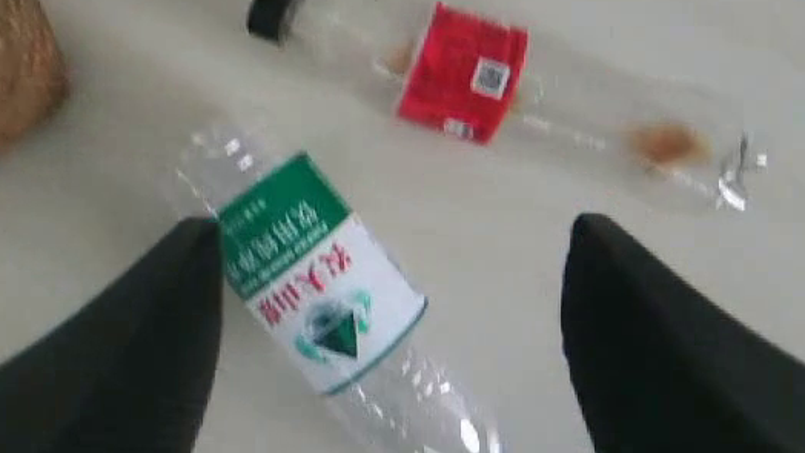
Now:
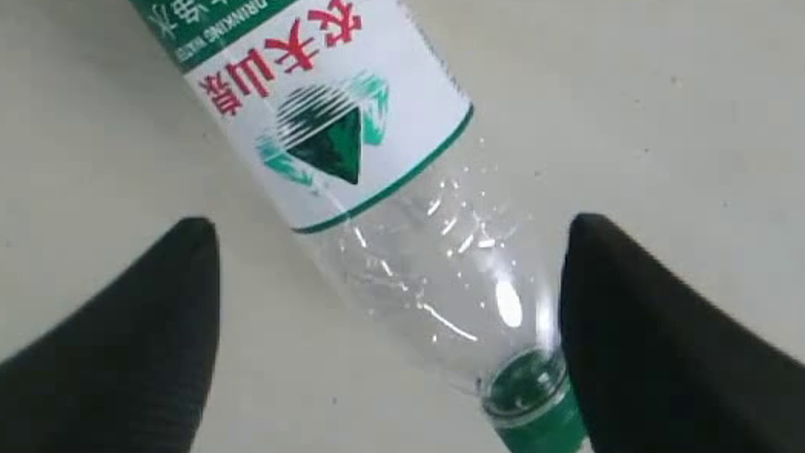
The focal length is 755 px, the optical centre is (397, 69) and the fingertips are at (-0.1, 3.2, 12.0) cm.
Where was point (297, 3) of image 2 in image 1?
[311, 252]
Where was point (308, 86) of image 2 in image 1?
[321, 301]
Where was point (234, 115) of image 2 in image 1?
[278, 324]
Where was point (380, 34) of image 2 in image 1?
[362, 263]
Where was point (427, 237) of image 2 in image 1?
[405, 389]
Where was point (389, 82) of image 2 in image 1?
[370, 292]
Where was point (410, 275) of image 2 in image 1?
[397, 415]
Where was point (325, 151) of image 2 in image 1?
[336, 340]
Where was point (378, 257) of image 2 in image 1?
[374, 405]
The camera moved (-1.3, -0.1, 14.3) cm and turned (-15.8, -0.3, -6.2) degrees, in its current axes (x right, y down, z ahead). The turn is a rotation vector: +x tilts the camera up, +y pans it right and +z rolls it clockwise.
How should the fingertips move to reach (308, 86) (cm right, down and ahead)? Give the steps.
In image 1: (321, 301)
Lens distortion: small
Corrected for the turn = (321, 301) rotated by (15.8, 0.3, 6.2) degrees = (316, 77)
Shift in y = 77 − 86 = -9 px, too small to triangulate
Depth ≈ 18.2 cm
Right of the camera = (x − centre x) × depth ÷ focal length = (308 − 397) × 18.2 ÷ 755 = -2.1 cm
Down from the camera = (y − centre y) × depth ÷ focal length = (86 − 69) × 18.2 ÷ 755 = 0.4 cm
Offset = (right, down, depth) − fingertips = (-2.1, 0.4, 18.2) − (-0.1, 3.2, 12.0) = (-2.0, -2.8, 6.2) cm
Between the fingers? no
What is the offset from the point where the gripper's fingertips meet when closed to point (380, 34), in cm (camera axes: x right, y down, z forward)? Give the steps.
In image 1: (362, 263)
Lens distortion: small
Corrected for the turn = (362, 263) rotated by (15.8, 0.3, 6.2) degrees = (358, 47)
Shift in x = 358 − 380 = -22 px
Pixels from centre = 358 − 397 = -39 px
Depth = (focal length × move right − pixels from centre × move ahead) ÷ shift = (755 × (-1.3) − (-39) × 14.3) ÷ (-22) = (-981.5 − (-557.7)) ÷ (-22) = -423.8 ÷ (-22) = 19.3 cm
Right of the camera = (x − centre x) × depth ÷ focal length = (380 − 397) × 19.3 ÷ 755 = -0.4 cm
Down from the camera = (y − centre y) × depth ÷ focal length = (34 − 69) × 19.3 ÷ 755 = -0.9 cm
Offset = (right, down, depth) − fingertips = (-0.4, -0.9, 19.3) − (-0.1, 3.2, 12.0) = (-0.3, -4.1, 7.3) cm
Between the fingers? no
